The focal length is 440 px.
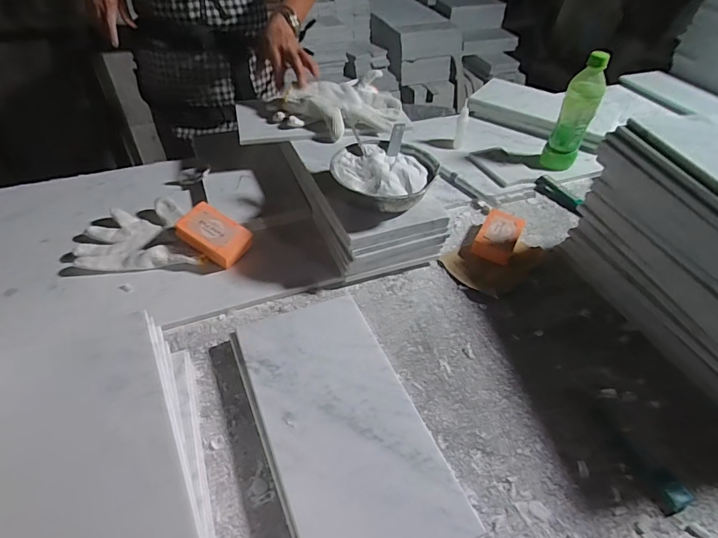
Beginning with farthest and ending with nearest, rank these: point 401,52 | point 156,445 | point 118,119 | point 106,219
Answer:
point 401,52, point 118,119, point 106,219, point 156,445

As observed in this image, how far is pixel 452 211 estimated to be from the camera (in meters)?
0.789

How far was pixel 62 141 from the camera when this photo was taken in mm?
1571

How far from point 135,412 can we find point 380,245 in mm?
346

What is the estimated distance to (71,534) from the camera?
1.043 ft

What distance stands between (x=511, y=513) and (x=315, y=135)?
0.615m

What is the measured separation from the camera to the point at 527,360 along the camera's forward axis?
0.551 metres

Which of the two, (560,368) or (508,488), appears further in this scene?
(560,368)

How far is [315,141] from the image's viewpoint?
0.754 m

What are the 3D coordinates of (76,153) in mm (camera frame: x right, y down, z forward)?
(-1030, -421, 1609)

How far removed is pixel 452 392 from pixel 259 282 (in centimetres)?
29.8

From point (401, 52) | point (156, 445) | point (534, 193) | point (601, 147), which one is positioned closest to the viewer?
point (156, 445)

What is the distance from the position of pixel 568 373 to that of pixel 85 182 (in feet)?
2.693

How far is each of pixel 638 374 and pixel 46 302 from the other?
73.3cm

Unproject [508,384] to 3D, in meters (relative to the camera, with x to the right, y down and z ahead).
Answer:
(0.178, 0.137, 0.526)

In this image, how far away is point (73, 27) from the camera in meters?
1.354

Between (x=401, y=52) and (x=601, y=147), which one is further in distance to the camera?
(x=401, y=52)

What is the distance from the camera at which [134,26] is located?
3.225 feet

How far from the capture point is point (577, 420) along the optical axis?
493mm

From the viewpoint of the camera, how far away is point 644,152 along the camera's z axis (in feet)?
1.906

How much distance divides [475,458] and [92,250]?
57.3cm

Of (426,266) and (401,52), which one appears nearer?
(426,266)

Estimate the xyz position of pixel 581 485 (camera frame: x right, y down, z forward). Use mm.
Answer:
(225, 219, 447)
